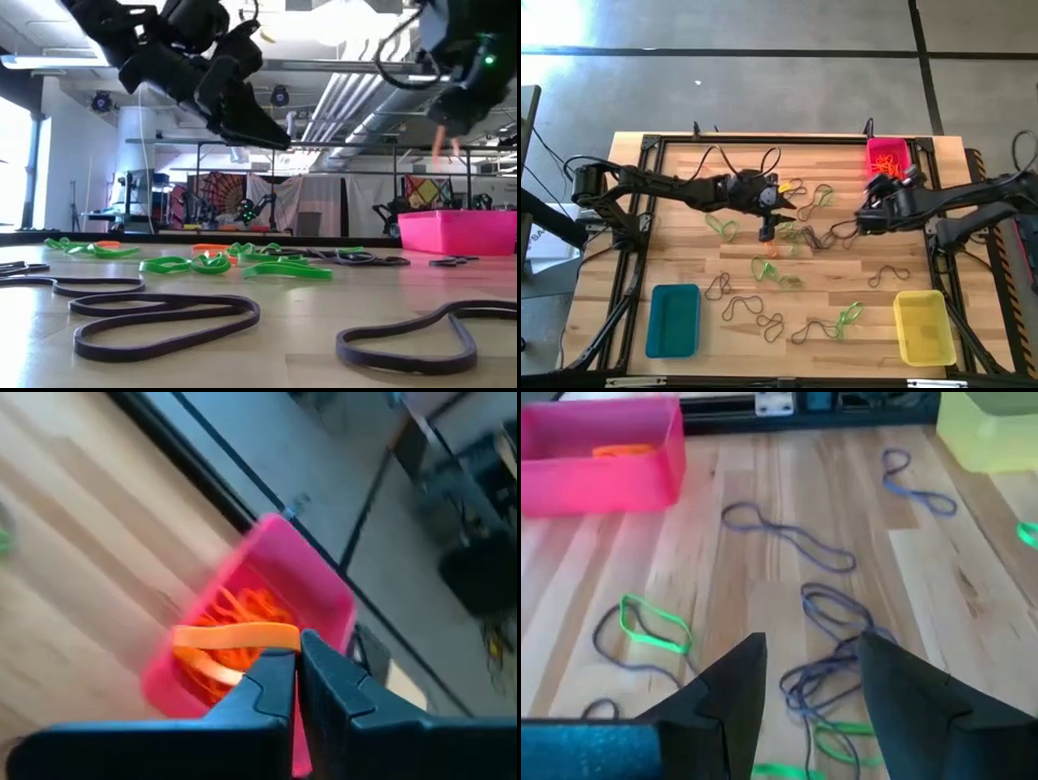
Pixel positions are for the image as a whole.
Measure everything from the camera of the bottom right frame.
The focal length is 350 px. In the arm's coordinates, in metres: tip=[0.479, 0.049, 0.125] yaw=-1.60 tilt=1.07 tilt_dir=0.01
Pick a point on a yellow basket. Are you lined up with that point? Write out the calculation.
Yellow basket: at (1030, 431)
Spot straight below the gripper: (817, 766)
Error right in the picture ≈ 0.232 m
Error up in the picture ≈ 0.292 m
Picture right, in the arm's axes = (cos(yaw), sin(yaw)) = (cos(-1.60), sin(-1.60)) = (-0.029, -1.000)
Picture up, in the arm's axes = (-sin(yaw), cos(yaw)) = (1.000, -0.029)
Move = error right * picture right + error up * picture up = 0.232 * (-0.029, -1.000) + 0.292 * (1.000, -0.029) = (0.285, -0.240) m
Goal = tip + move = (0.479, 0.049) + (0.285, -0.240) = (0.764, -0.191) m
Length of the move = sqrt(0.285^2 + (-0.240)^2) = 0.373 m
Lined up (within 0.02 m)? 0.373 >= 0.02, so no
